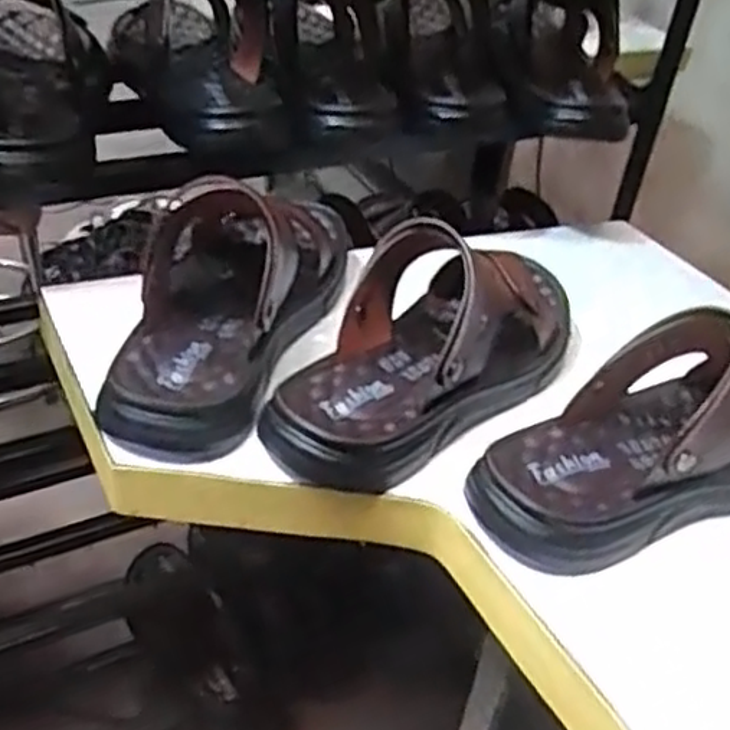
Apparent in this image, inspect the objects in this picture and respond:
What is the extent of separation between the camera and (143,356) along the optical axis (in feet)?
1.75

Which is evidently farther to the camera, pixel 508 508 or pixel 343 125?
pixel 343 125

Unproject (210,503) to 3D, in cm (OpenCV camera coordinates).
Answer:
(-8.5, 7.6, 49.9)

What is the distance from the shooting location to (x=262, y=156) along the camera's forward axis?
66.8cm

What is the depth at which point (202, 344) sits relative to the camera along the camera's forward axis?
547 millimetres

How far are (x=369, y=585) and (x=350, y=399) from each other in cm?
63.6

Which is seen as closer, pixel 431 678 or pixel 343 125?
pixel 343 125

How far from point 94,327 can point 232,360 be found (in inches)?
6.72

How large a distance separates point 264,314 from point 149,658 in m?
0.68

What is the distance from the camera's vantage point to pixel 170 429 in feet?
1.61

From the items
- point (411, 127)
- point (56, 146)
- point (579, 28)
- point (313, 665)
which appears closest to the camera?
point (56, 146)

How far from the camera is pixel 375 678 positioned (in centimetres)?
113.8

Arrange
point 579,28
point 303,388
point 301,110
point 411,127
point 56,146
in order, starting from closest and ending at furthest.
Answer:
point 303,388
point 56,146
point 301,110
point 411,127
point 579,28

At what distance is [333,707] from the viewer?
113.3 centimetres

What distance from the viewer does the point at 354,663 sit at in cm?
113.0

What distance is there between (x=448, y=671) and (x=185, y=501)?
0.74m

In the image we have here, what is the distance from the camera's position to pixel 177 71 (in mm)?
753

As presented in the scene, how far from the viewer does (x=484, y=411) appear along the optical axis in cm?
55.8

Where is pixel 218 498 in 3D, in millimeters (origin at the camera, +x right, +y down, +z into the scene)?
(-81, 74, 499)

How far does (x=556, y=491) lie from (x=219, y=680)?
66.3 cm

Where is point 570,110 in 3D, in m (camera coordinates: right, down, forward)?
(0.169, -0.209, 0.738)

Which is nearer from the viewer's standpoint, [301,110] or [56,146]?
[56,146]

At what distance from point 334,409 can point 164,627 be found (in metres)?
0.66
